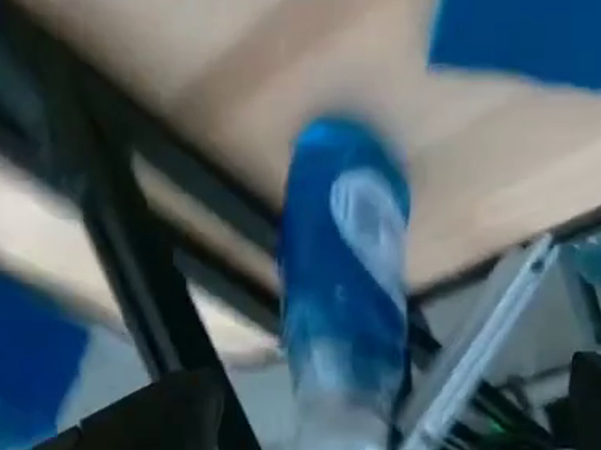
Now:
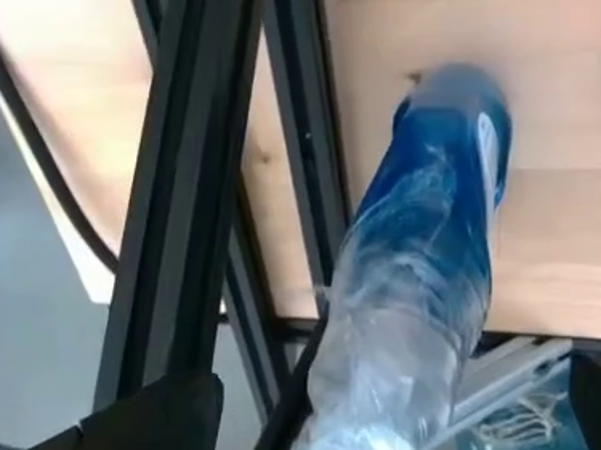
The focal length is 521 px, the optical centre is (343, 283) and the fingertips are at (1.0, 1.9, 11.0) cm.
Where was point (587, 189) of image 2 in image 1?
[478, 136]
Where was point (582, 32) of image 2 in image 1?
[389, 45]
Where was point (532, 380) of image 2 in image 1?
[532, 281]
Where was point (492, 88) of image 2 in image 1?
[349, 128]
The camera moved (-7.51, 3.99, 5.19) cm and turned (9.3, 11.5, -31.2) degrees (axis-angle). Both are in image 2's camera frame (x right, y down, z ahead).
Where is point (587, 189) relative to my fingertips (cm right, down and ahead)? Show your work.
Same point in image 1: (478, 136)
Lens distortion: small
Without the rotation = (478, 136) rotated by (-9.3, -11.5, 31.2) degrees = (404, 282)
Shift in x = 404 - 587 = -183 px
Pixels from centre = 404 - 343 = 61 px
Depth = (focal length * move right - pixels from centre * move ahead) / shift = (521 * (-7.51) - 61 * 5.19) / (-183) = (-3912.71 - 316.59) / (-183) = -4229.3 / (-183) = 23.1 cm
Right of the camera = (x - centre x) * depth / focal length = (587 - 343) * 23.1 / 521 = 10.8 cm
Down from the camera = (y - centre y) * depth / focal length = (189 - 283) * 23.1 / 521 = -4.2 cm
Offset = (right, down, depth) - fingertips = (10.8, -4.2, 23.1) - (1.0, 1.9, 11.0) = (9.8, -6.1, 12.1) cm
Between the fingers? no
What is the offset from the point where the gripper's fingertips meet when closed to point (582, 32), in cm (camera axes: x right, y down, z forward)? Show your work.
Same point in image 1: (389, 45)
Lens distortion: small
Without the rotation = (389, 45) rotated by (-9.3, -11.5, 31.2) degrees = (376, 167)
Shift in x = 376 - 582 = -206 px
Pixels from centre = 376 - 343 = 33 px
Depth = (focal length * move right - pixels from centre * move ahead) / shift = (521 * (-7.51) - 33 * 5.19) / (-206) = (-3912.71 - 171.27) / (-206) = -4083.98 / (-206) = 19.8 cm
Right of the camera = (x - centre x) * depth / focal length = (582 - 343) * 19.8 / 521 = 9.1 cm
Down from the camera = (y - centre y) * depth / focal length = (32 - 283) * 19.8 / 521 = -9.5 cm
Offset = (right, down, depth) - fingertips = (9.1, -9.5, 19.8) - (1.0, 1.9, 11.0) = (8.1, -11.4, 8.8) cm
Between the fingers? no
